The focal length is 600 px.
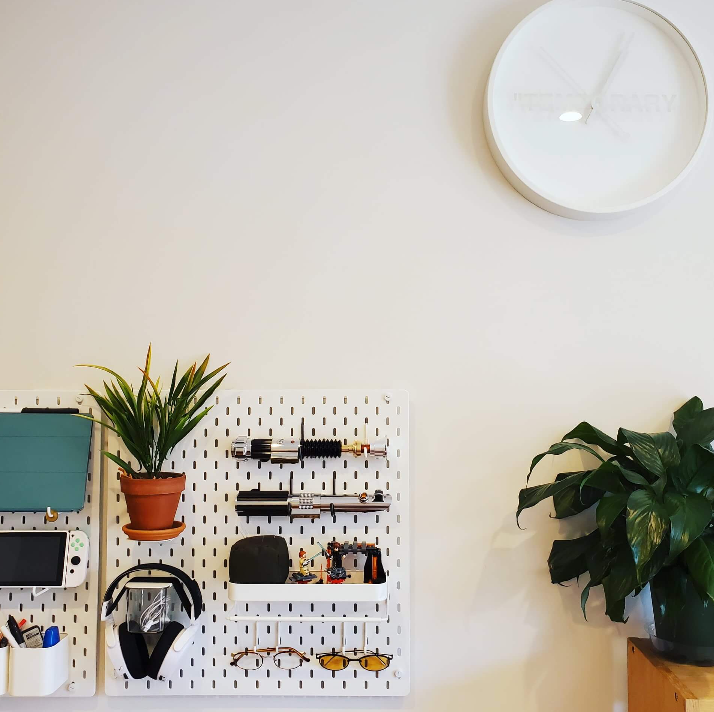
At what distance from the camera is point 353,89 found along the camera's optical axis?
1280 millimetres

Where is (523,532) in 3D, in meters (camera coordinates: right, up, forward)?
(0.34, -0.35, 1.21)

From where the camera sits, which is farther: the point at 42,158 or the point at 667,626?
the point at 42,158

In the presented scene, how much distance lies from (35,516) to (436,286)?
94 cm

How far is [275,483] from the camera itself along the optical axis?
120cm

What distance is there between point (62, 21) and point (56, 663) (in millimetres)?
1322

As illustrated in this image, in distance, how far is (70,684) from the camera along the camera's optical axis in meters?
1.19

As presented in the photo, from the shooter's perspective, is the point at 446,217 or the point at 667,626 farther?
the point at 446,217

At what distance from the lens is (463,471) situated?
122cm

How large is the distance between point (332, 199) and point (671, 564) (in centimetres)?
93

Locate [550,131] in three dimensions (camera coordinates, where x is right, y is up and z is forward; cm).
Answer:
(40, 47, 125)

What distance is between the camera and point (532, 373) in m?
1.23

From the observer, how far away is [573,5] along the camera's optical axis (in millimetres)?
1245

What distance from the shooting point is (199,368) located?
120cm

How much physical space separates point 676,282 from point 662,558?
576 mm

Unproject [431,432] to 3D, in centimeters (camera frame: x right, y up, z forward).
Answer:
(15, -15, 122)

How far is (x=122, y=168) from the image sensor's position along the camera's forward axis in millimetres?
1280

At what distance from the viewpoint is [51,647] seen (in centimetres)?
113

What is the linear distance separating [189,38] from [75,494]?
38.5 inches

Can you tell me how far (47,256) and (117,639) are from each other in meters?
0.78
